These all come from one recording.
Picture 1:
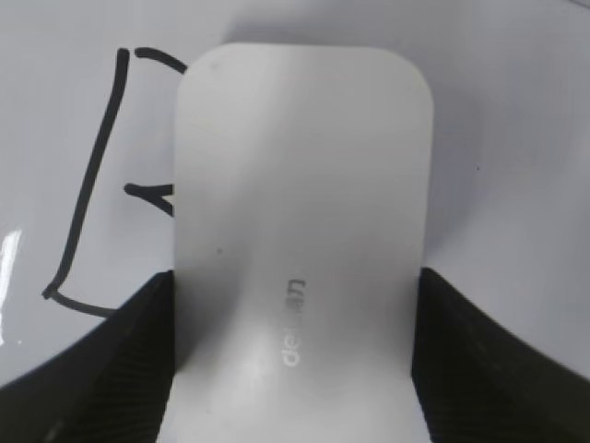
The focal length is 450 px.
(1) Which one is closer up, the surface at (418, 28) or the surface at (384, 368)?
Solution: It looks like the surface at (384, 368) is nearer.
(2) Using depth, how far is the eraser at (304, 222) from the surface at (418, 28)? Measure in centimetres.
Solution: It's about 7.8 cm.
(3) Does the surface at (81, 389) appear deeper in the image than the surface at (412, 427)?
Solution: No
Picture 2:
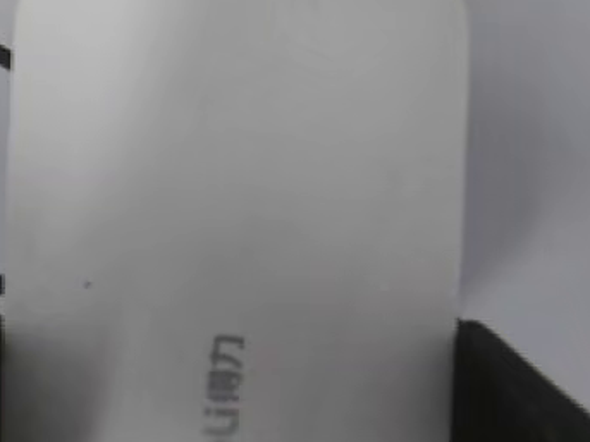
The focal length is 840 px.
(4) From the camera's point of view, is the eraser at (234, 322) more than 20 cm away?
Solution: No
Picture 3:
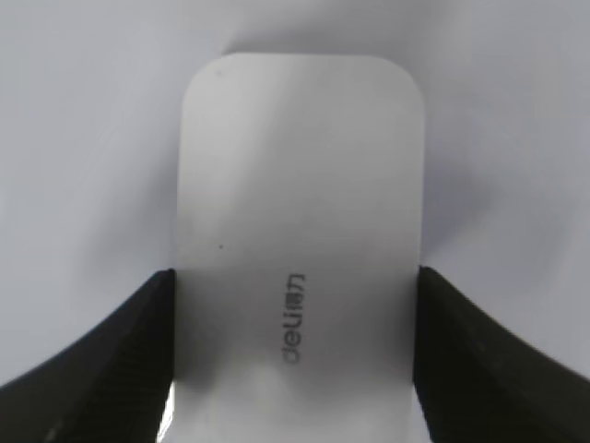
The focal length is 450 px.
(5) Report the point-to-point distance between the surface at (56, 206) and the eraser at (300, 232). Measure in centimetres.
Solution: The distance is about 9.3 cm.
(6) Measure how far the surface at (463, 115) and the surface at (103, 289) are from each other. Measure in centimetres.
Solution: About 13.6 cm.
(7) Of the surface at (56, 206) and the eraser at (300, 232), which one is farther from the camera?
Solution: That would be the surface at (56, 206).
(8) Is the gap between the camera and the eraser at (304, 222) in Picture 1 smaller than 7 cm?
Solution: No
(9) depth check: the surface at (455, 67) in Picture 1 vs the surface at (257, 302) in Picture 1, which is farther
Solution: My answer is the surface at (455, 67) in Picture 1.
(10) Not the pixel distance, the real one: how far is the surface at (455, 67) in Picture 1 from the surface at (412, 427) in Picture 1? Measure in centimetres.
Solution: approx 10.4 cm
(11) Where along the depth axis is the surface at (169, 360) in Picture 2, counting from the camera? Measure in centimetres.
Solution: I'd estimate 10.7 cm.
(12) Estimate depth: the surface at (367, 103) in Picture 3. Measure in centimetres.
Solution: 11.0 cm from the camera.
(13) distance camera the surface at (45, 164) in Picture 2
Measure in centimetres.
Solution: 10.6 cm, roughly.
